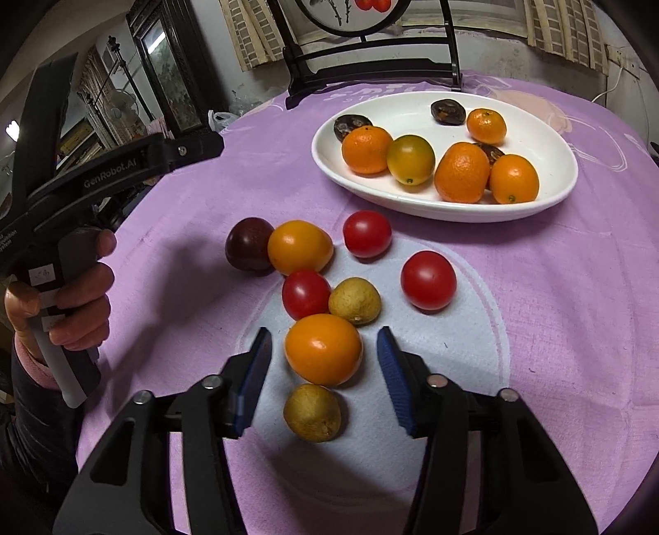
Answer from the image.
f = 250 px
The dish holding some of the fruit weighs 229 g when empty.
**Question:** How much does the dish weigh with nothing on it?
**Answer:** 229 g

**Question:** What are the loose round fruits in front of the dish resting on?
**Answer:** A cloth-covered table

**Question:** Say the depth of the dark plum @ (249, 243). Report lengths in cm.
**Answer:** 16.0

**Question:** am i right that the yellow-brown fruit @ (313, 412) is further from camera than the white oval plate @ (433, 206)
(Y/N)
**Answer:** N

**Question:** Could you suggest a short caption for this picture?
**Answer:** Sorting colourful fruit with a gripper

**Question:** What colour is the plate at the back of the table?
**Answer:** The plate is white.

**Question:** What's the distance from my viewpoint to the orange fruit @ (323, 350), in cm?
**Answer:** 10.3

